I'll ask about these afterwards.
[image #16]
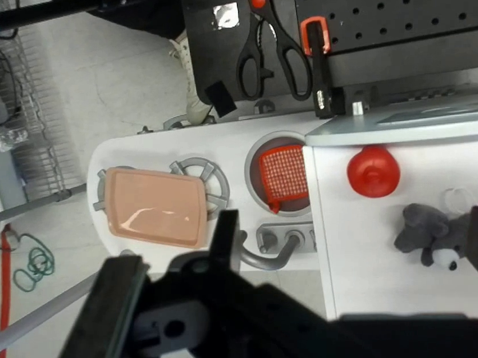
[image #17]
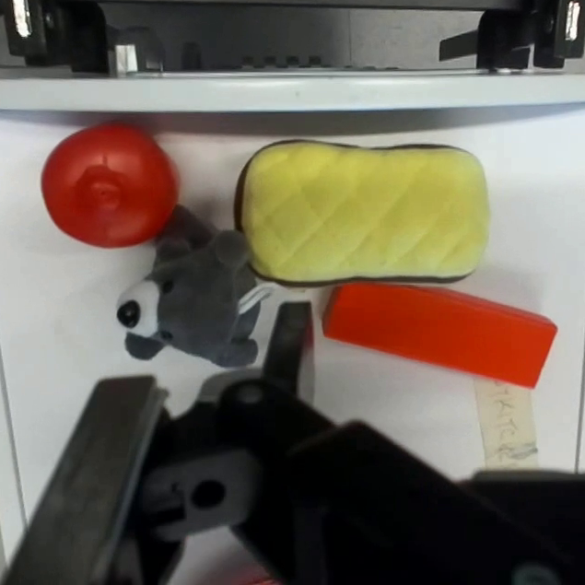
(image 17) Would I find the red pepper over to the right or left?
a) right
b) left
b)
